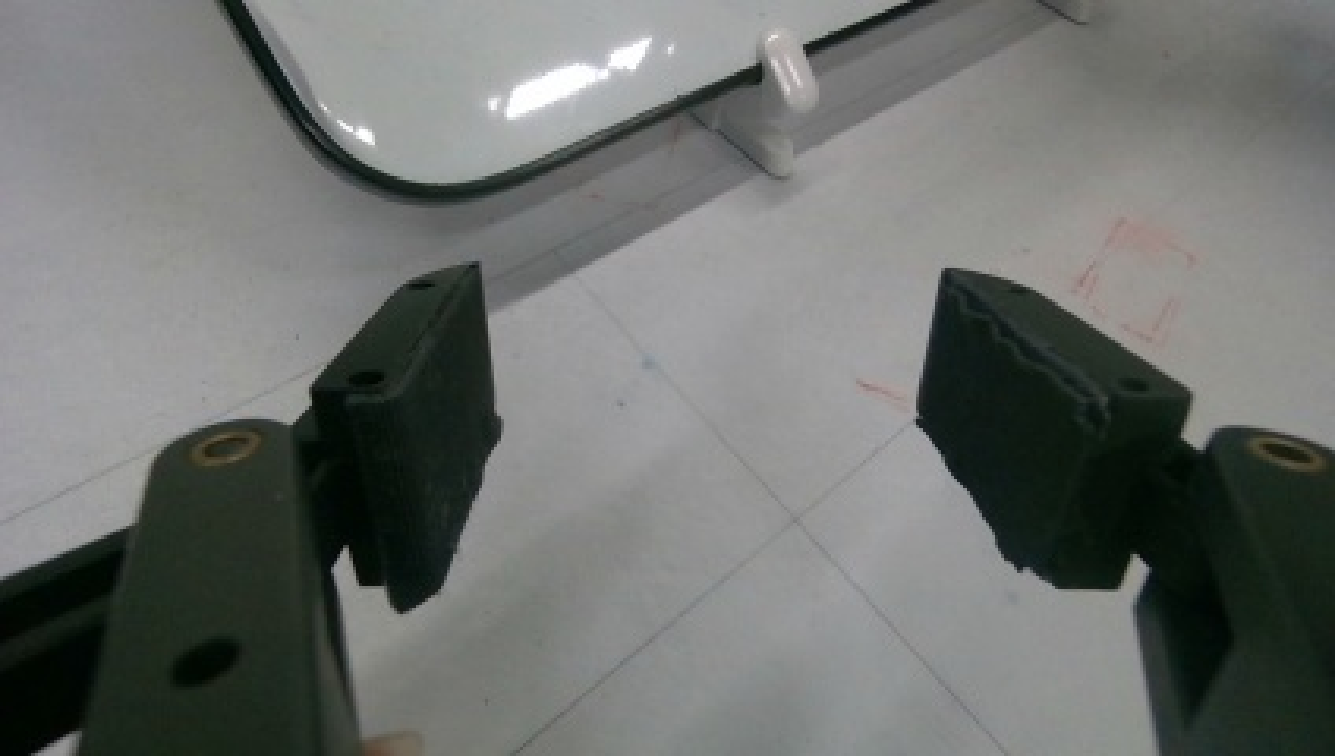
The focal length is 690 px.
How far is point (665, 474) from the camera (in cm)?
14.8
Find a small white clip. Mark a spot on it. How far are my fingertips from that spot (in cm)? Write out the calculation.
Where the fingertips would meet: at (697, 348), depth ≈ 10.8 cm
Small white clip: at (747, 114), depth ≈ 19.4 cm
Ahead = object depth − fingertip depth = 19.4 − 10.8 = 8.6 cm
Right of the fingertips ≈ 1.8 cm
Down from the fingertips ≈ -7.0 cm
Straight-line distance = √(ahead² + right² + down²) = √(8.6² + 1.8² + (-7.0)²) = 11.2 cm
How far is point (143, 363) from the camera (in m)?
0.149
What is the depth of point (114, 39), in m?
0.207
